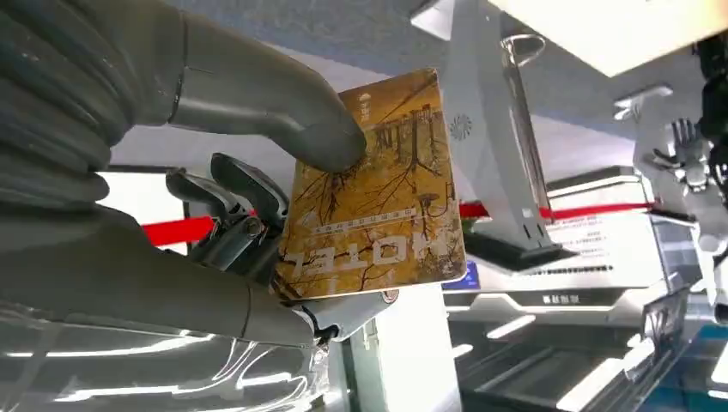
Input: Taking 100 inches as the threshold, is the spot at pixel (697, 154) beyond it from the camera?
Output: no
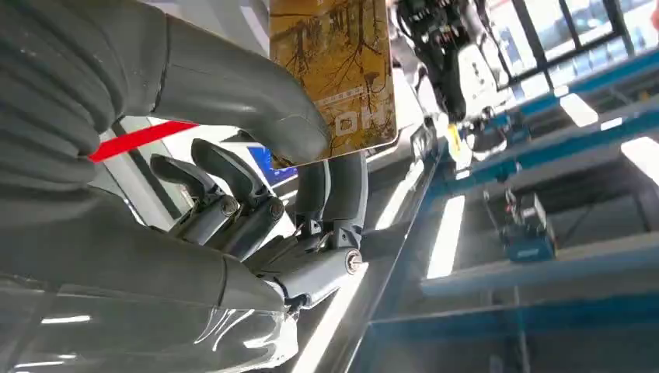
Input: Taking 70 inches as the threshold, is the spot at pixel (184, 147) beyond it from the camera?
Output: yes
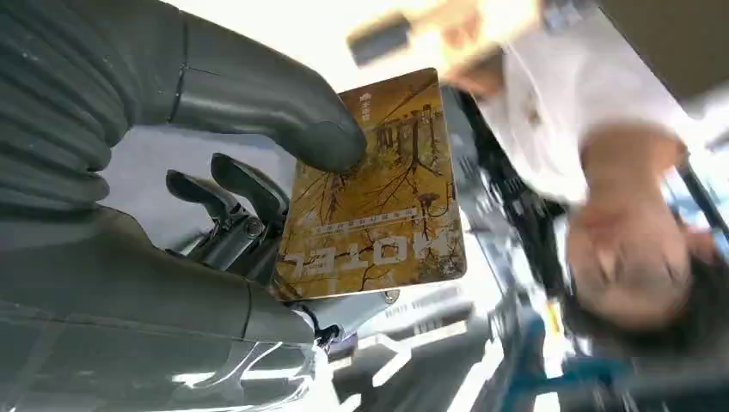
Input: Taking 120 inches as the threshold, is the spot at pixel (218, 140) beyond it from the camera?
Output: no
